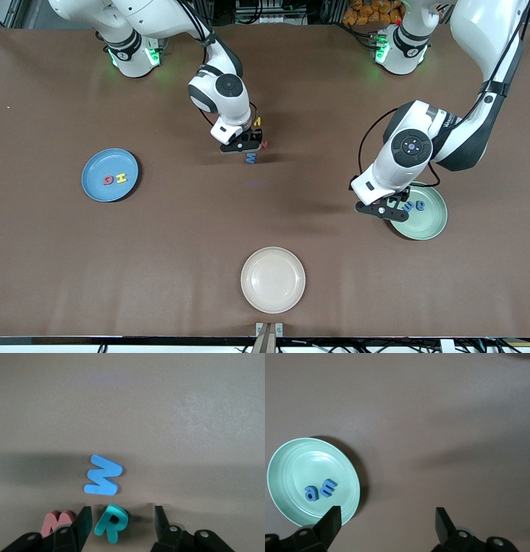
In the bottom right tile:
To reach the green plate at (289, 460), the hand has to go left.
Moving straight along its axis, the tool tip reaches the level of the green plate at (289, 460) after 17.5 cm.
